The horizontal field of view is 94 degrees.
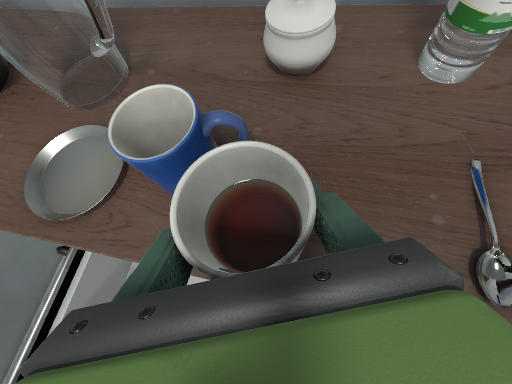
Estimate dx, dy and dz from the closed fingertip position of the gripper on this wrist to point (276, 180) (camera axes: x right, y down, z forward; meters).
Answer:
(0.019, -0.019, -0.011)

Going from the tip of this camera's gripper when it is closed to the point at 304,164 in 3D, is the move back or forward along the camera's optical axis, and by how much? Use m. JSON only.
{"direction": "forward", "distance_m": 0.086}

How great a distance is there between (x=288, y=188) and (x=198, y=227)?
68 mm

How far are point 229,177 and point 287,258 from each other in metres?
0.080

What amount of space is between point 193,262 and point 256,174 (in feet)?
0.264

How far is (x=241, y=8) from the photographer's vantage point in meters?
0.391

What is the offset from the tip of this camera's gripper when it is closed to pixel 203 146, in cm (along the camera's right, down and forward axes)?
(-4.2, -5.1, 2.8)

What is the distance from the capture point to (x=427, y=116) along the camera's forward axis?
0.273 metres

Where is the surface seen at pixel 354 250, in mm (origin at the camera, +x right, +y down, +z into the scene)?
(30, 18, 72)

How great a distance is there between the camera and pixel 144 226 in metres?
0.270

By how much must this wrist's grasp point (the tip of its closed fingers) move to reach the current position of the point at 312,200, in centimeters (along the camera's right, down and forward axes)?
(3.3, -0.7, -6.2)

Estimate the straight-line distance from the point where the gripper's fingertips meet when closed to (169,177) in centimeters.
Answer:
8.1

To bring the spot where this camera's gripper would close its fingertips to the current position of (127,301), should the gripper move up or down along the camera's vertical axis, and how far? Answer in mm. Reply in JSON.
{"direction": "down", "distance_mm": 23}

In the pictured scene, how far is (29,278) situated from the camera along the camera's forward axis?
913mm

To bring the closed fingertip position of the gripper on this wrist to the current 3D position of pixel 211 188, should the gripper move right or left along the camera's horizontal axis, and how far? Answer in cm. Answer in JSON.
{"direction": "left", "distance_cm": 2.7}

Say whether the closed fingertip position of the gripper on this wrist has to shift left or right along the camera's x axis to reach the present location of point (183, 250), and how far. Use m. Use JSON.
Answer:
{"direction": "left", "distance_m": 0.033}

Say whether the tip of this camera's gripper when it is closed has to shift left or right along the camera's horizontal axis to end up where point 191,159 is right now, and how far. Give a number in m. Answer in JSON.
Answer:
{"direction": "left", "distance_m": 0.051}

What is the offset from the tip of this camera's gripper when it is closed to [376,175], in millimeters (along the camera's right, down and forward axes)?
(132, -29, 70)

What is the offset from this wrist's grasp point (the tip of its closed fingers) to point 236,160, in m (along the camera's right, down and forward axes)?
(-0.008, -0.032, -0.028)

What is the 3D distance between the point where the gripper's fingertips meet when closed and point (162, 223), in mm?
132
